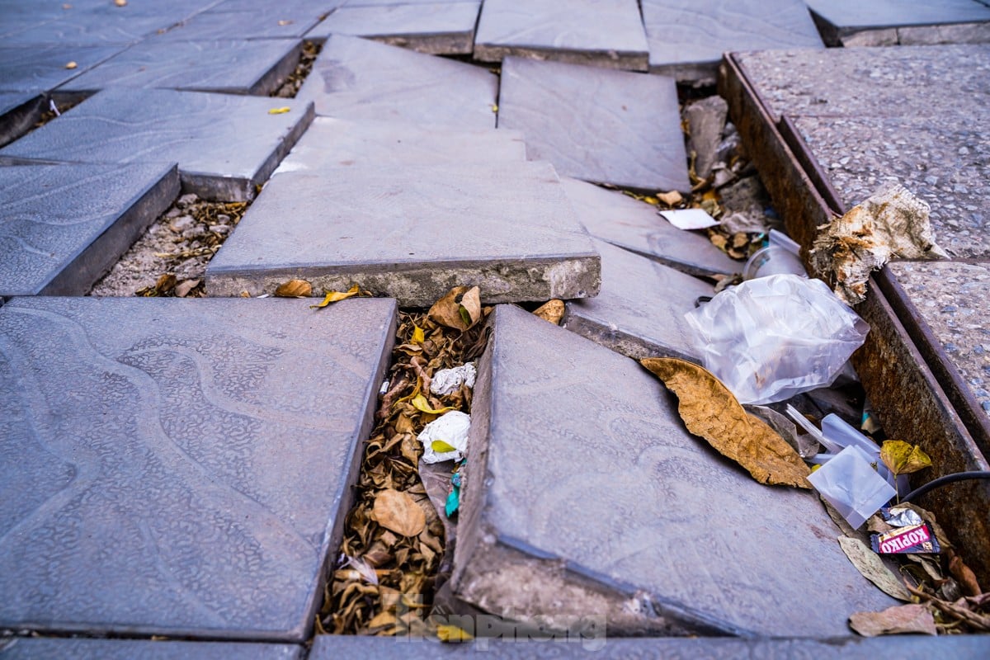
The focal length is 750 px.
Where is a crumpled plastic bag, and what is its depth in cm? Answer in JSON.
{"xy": [775, 337], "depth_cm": 65.5}
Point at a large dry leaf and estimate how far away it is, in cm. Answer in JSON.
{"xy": [728, 422], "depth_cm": 59.5}
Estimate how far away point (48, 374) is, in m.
0.57
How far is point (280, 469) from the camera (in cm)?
50.6
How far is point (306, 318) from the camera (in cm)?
63.3
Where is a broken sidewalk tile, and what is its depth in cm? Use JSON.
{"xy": [635, 520], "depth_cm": 47.8}
